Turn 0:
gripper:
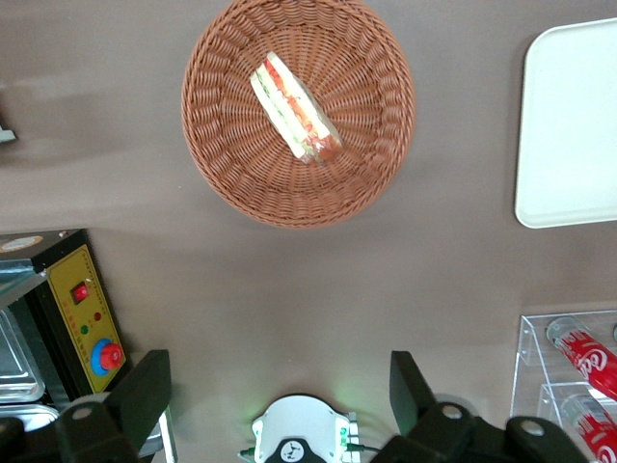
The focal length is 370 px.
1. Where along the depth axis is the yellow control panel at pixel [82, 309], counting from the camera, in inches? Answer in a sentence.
In this image, the depth of the yellow control panel at pixel [82, 309] is roughly 23 inches.
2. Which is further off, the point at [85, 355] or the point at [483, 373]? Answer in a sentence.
Between the point at [85, 355] and the point at [483, 373], the greater distance from the camera belongs to the point at [483, 373].
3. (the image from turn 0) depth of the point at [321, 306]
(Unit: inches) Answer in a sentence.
The depth of the point at [321, 306] is 25 inches.
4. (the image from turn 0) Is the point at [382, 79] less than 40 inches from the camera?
Yes.
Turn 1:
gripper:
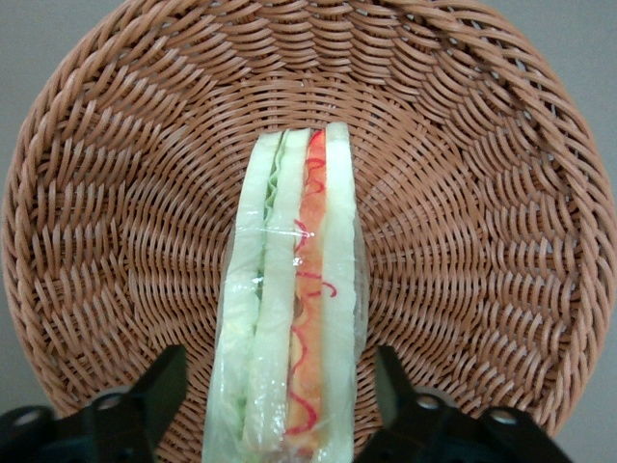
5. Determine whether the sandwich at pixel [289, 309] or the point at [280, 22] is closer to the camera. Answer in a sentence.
Of the sandwich at pixel [289, 309] and the point at [280, 22], the shallower in depth is the sandwich at pixel [289, 309].
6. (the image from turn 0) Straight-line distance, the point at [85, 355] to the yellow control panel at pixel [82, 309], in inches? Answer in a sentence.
The 3D distance between the point at [85, 355] and the yellow control panel at pixel [82, 309] comes to 3 inches.
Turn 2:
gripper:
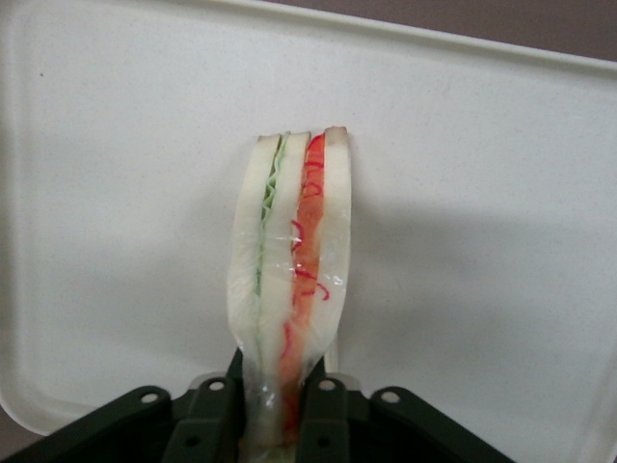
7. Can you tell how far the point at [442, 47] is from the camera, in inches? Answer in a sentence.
The z-distance from the camera to the point at [442, 47] is 7 inches.
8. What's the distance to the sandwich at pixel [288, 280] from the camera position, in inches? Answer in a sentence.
The distance from the camera to the sandwich at pixel [288, 280] is 5 inches.
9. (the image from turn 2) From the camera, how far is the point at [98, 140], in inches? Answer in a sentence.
In camera coordinates, the point at [98, 140] has a depth of 8 inches.
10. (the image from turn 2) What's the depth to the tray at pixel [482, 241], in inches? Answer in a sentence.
The tray at pixel [482, 241] appears at a camera distance of 8 inches.
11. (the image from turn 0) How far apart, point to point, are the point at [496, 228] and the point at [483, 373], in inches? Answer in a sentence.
In the real scene, the point at [496, 228] and the point at [483, 373] are separated by 11 inches, point to point.
